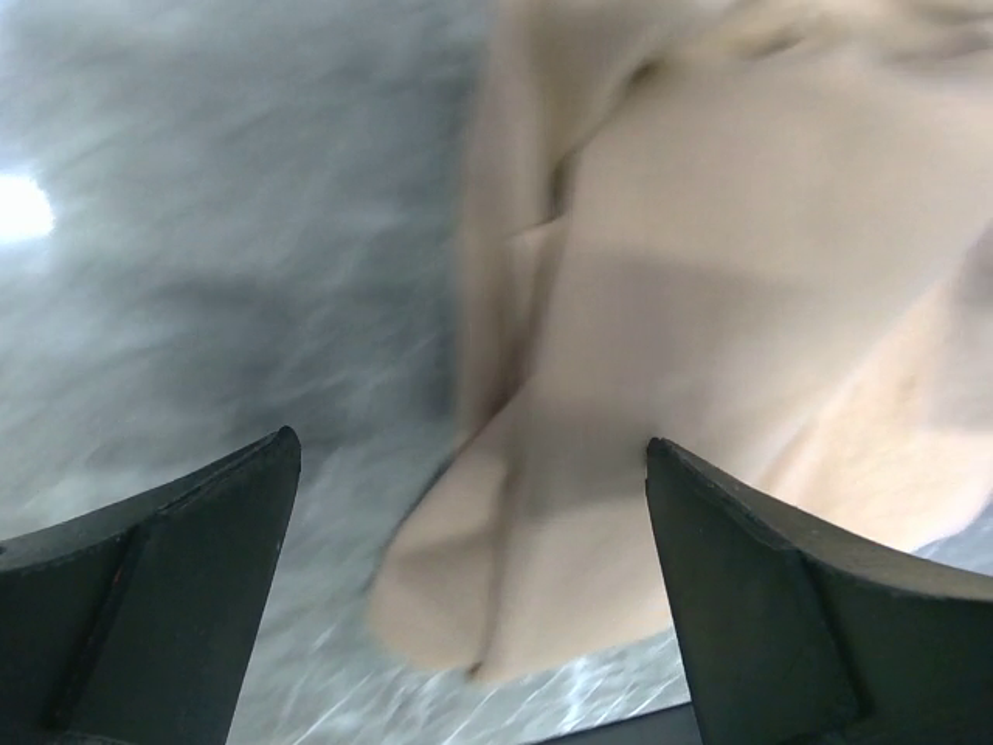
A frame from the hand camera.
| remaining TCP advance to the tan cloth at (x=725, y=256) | 3.7 cm. |
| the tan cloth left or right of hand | Right. |
